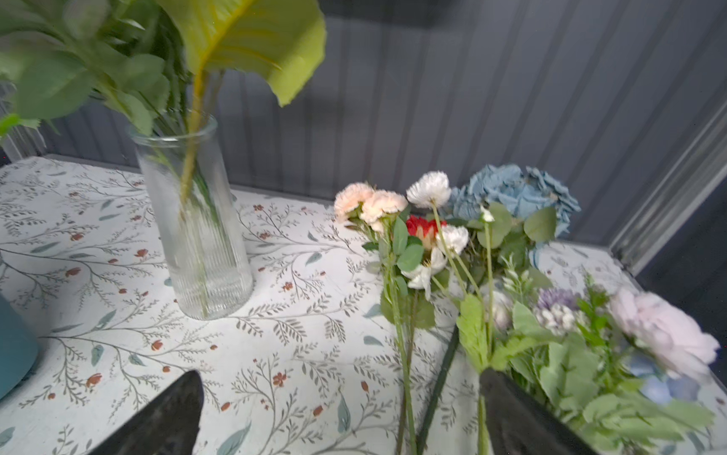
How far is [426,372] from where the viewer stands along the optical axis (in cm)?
30.5

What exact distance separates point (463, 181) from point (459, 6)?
244mm

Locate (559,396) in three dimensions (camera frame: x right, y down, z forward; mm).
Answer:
(154, 124, 235)

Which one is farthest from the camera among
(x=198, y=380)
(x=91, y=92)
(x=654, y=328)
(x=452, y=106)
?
(x=452, y=106)

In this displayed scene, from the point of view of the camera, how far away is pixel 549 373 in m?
0.246

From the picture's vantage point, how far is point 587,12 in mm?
372

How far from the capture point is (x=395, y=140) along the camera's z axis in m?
0.487

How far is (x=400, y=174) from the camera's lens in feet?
1.707

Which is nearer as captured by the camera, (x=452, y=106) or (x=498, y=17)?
(x=498, y=17)

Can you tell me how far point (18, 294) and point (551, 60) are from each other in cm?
72.4

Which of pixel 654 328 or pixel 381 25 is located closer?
pixel 654 328

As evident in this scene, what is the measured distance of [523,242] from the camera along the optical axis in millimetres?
377

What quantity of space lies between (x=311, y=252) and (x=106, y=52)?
0.992ft

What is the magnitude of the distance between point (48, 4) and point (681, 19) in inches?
23.80

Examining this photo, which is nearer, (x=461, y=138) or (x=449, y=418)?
(x=449, y=418)

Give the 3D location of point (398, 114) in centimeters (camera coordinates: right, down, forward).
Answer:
(5.5, -17.1, 46.3)

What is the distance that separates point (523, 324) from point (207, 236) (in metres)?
0.318

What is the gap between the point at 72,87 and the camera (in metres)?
0.149

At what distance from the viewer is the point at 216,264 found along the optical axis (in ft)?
0.953

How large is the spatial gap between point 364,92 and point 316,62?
343 millimetres

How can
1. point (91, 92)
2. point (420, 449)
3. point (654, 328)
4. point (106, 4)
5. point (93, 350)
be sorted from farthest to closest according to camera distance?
point (93, 350)
point (420, 449)
point (654, 328)
point (91, 92)
point (106, 4)

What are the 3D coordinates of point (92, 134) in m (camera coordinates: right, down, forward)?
(-0.554, -0.178, 0.542)

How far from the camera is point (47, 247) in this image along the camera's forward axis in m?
0.360
